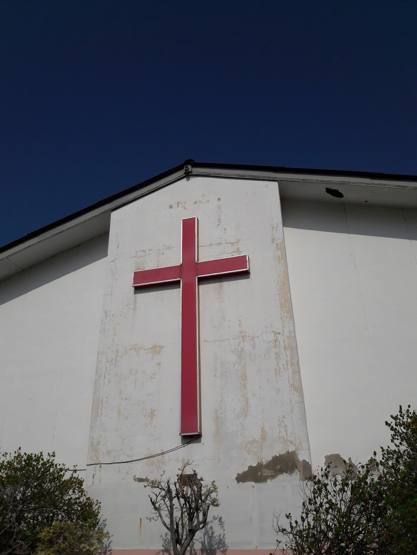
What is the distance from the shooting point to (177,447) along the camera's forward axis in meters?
6.85

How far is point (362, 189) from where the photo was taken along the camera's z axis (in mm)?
8312

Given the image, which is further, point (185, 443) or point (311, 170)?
point (311, 170)

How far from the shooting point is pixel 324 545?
4.91 metres

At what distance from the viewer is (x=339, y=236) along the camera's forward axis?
848 cm

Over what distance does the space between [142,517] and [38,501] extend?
1.40 meters

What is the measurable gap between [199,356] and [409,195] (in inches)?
175

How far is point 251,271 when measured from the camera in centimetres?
780

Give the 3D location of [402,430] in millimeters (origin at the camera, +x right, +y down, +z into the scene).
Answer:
(2423, 1921, 6070)

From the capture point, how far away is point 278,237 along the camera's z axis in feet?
26.1

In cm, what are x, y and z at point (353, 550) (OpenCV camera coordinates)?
(144, 272, 482)

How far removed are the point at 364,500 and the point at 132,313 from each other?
464 cm

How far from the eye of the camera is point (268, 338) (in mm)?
7160

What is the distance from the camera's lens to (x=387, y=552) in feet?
15.3

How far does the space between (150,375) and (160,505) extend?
198 centimetres

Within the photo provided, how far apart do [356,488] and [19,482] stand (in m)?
4.16

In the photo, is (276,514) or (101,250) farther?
(101,250)

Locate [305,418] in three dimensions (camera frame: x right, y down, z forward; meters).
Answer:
(1.30, 1.89, 6.50)

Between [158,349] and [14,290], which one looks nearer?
[158,349]

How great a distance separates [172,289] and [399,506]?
4.74 m

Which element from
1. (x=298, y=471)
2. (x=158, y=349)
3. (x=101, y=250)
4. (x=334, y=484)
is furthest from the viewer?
(x=101, y=250)

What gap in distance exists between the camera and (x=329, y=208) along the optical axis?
29.0 ft

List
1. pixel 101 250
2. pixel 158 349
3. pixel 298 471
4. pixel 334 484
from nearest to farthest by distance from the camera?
pixel 334 484, pixel 298 471, pixel 158 349, pixel 101 250
